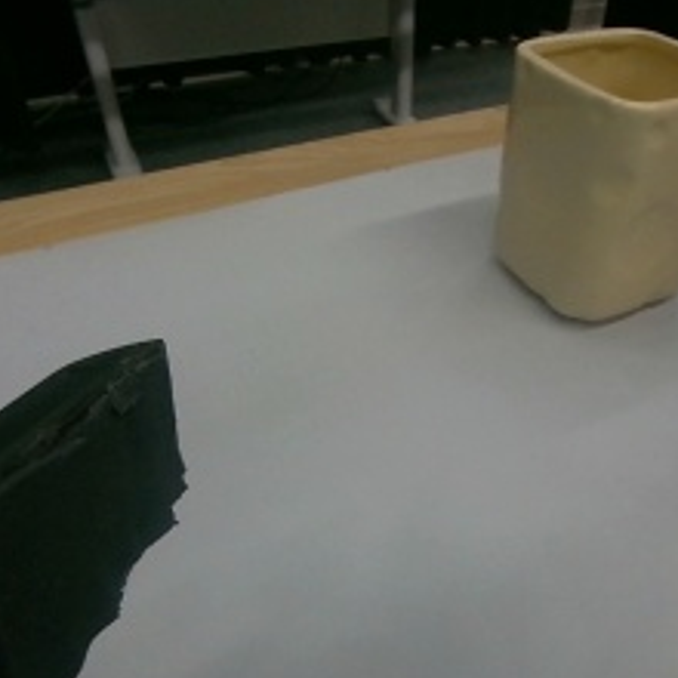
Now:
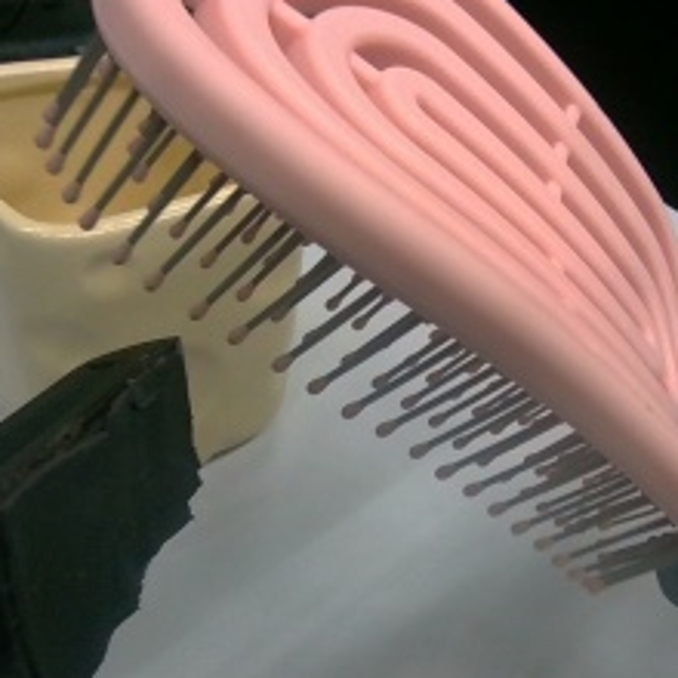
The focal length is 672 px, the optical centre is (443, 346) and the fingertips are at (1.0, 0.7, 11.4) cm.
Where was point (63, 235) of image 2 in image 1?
[650, 106]
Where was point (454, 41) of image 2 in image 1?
out of view
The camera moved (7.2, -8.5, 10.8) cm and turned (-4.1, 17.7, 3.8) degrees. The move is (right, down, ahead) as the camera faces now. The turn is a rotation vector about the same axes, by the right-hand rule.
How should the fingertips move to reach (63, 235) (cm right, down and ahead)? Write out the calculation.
Same point in image 1: (650, 106)
Lens distortion: small
Without the rotation = (650, 106) rotated by (4.1, -17.7, -3.8) degrees = (421, 55)
Parallax in x = 421 − 63 = 358 px
Pixels from centre = 421 − 443 = -22 px
Depth = (focal length × move right − pixels from centre × move ahead) / parallax = (672 × 7.2 − (-22) × 10.8) / 358 = (4838.4 − (-237.6)) / 358 = 5076 / 358 = 14.2 cm
Right of the camera = (x − centre x) × depth / focal length = (63 − 443) × 14.2 / 672 = -8.0 cm
Down from the camera = (y − centre y) × depth / focal length = (235 − 346) × 14.2 / 672 = -2.3 cm
Offset = (right, down, depth) − fingertips = (-8.0, -2.3, 14.2) − (1.0, 0.7, 11.4) = (-9.0, -3.0, 2.8) cm
Between the fingers? no
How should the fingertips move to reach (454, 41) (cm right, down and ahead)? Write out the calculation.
Same point in image 1: out of view, so can't triangulate
Estimated depth ≈ 10.0 cm
Right of the camera = (x − centre x) × depth / focal length = (454 − 443) × 10.0 / 672 = 0.2 cm
Down from the camera = (y − centre y) × depth / focal length = (41 − 346) × 10.0 / 672 = -4.5 cm
Offset = (right, down, depth) − fingertips = (0.2, -4.5, 10.0) − (1.0, 0.7, 11.4) = (-0.8, -5.2, -1.4) cm
Between the fingers? no
